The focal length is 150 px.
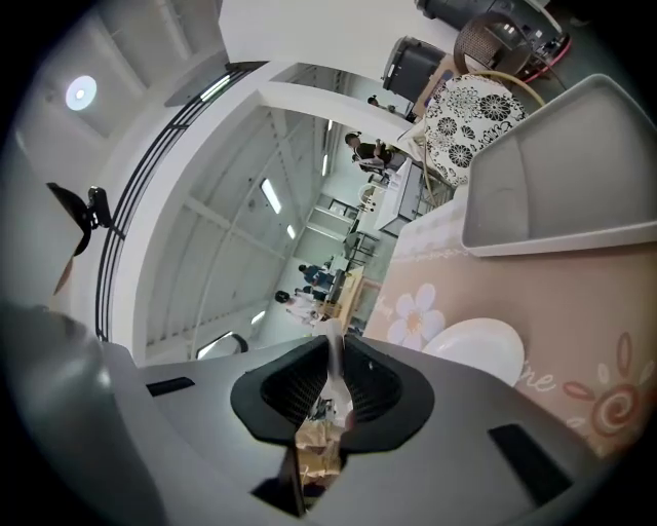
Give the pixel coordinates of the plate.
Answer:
(477, 346)

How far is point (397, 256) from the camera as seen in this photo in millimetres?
490

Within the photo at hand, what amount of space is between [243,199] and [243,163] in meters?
0.609

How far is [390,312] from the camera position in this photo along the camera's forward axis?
399 mm

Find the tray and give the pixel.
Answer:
[575, 175]

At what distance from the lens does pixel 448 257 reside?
26.7 centimetres

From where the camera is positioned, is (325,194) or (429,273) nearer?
(429,273)

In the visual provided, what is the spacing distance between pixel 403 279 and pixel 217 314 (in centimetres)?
349.5

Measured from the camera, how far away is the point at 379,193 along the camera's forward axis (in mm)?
3977

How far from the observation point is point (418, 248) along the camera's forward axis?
388mm

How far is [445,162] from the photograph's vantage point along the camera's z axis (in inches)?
17.98

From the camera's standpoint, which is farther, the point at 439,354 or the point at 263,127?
the point at 263,127

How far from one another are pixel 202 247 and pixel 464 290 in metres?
2.542

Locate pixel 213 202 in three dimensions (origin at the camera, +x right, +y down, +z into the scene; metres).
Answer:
(-1.586, -0.750, 1.641)

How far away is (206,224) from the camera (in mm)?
1671

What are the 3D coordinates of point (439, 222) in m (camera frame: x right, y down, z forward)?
(0.253, -0.092, 0.327)

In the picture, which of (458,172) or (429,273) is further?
(458,172)

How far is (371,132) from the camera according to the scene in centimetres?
129.4

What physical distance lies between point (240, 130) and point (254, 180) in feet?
3.009
